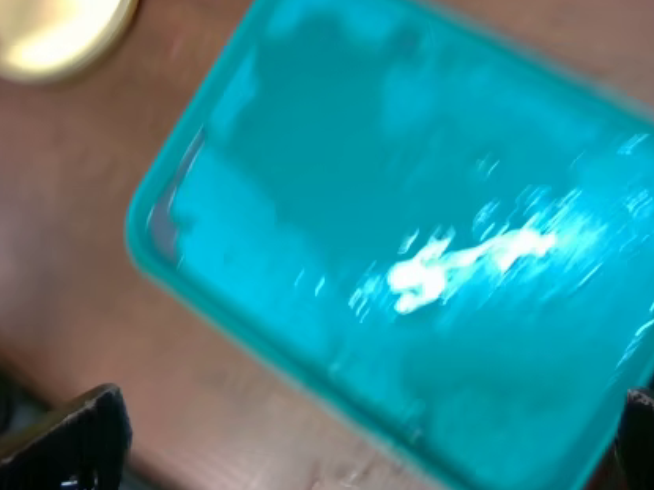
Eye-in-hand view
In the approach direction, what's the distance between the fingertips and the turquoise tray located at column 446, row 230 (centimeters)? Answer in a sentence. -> Counting only the direction the gripper points, the turquoise tray located at column 446, row 230 is ahead of the jaw tips by 28.4 cm.
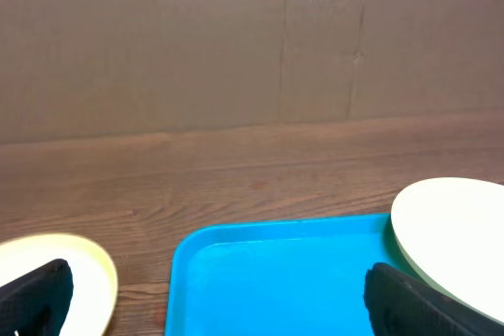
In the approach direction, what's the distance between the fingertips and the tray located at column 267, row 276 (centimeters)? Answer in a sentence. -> Counting only the direction the gripper points, the tray located at column 267, row 276 is ahead of the jaw tips by 14.5 cm.
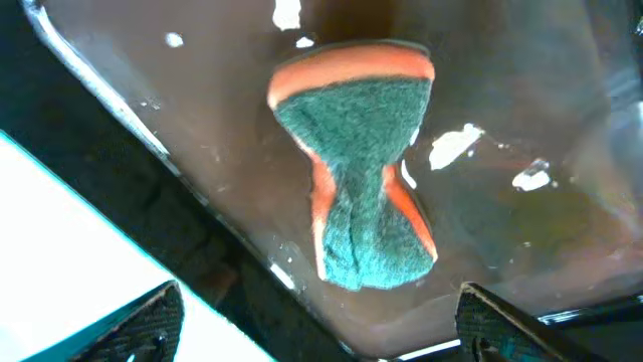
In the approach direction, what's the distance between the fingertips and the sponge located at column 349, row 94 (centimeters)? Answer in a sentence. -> Counting only the direction the gripper points, the sponge located at column 349, row 94 is ahead of the jaw tips by 2.6 cm.
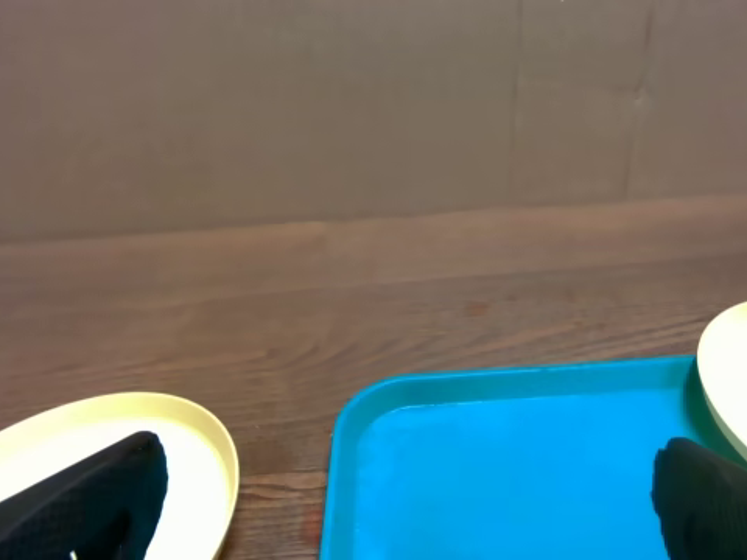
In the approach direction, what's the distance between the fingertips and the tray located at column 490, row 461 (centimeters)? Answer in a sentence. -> Counting only the direction the gripper points, the tray located at column 490, row 461 is ahead of the jaw tips by 14.5 cm.
